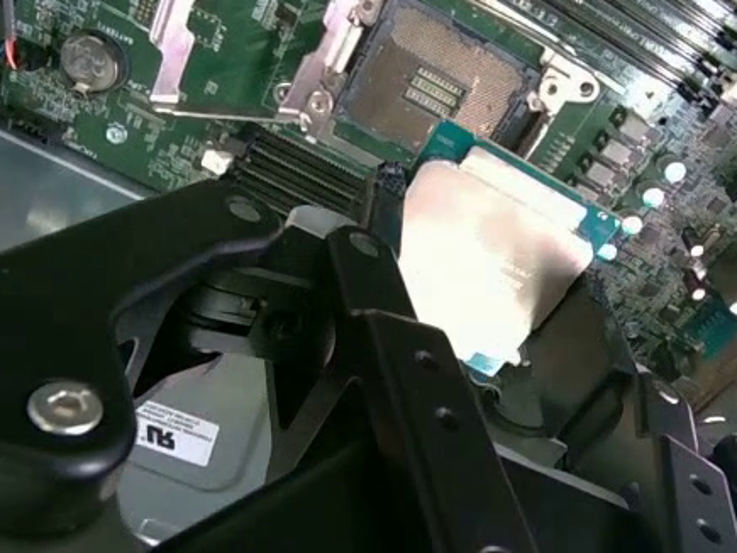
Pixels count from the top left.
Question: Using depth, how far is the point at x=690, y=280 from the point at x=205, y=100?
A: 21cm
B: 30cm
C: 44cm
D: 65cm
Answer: A

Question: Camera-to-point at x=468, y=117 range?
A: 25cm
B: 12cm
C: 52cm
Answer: A

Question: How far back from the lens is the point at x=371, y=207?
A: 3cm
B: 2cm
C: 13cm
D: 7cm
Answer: C

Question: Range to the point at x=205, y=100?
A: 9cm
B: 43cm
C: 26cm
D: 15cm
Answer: C

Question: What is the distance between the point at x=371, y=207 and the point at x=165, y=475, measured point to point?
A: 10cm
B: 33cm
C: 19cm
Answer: A

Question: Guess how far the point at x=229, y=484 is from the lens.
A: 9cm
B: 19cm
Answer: B

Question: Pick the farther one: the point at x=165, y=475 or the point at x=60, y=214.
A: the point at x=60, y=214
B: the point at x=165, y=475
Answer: A

